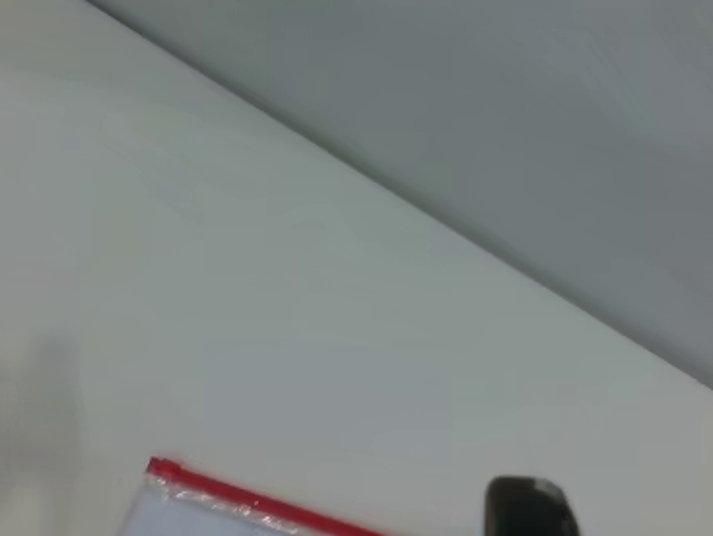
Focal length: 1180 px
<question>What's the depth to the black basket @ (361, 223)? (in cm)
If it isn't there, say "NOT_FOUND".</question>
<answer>NOT_FOUND</answer>
<question>Where in the image do you see the zipper, and how far from the camera (in cm)? If it isn't there, say "NOT_FOUND".</question>
<answer>(331, 525), 64.5 cm</answer>
<question>Which is more close to camera, the point at (296, 96) or the point at (659, 507)?</question>
<answer>the point at (659, 507)</answer>
